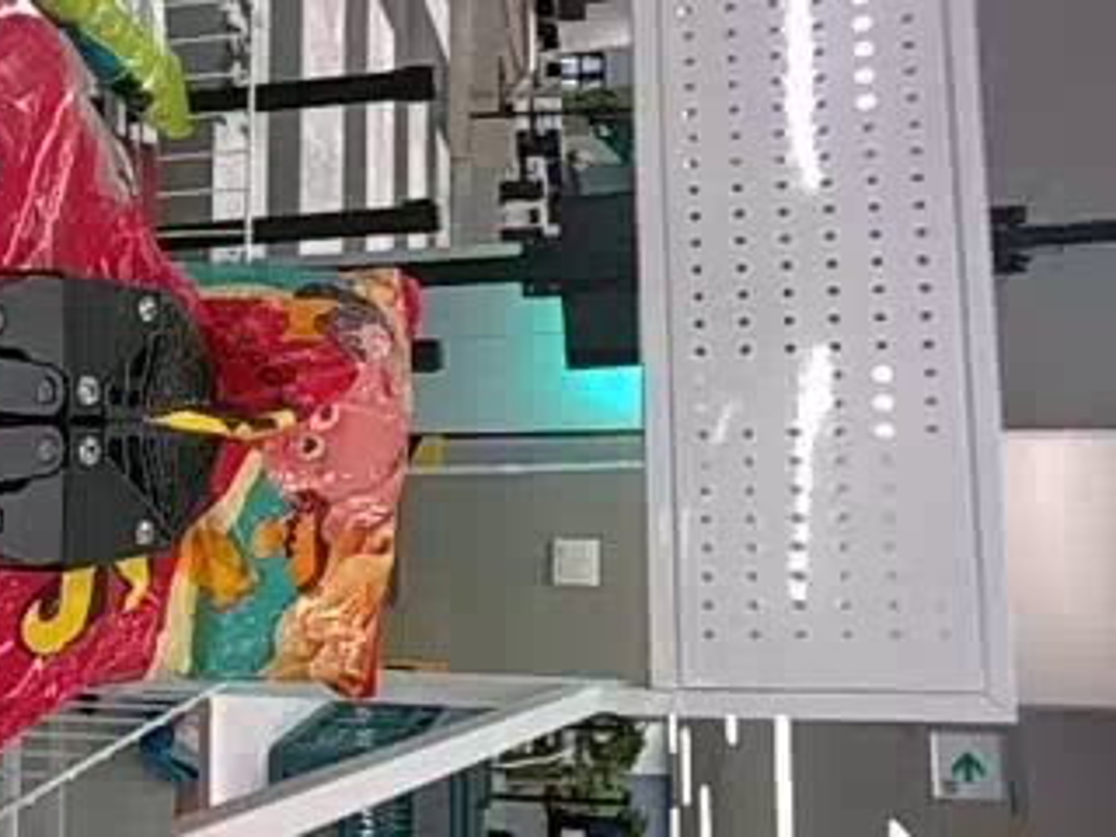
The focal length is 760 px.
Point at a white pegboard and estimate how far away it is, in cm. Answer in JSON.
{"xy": [842, 524], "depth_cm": 42.1}
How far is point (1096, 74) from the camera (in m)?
2.429
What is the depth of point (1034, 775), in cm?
220.2
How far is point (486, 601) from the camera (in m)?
2.017
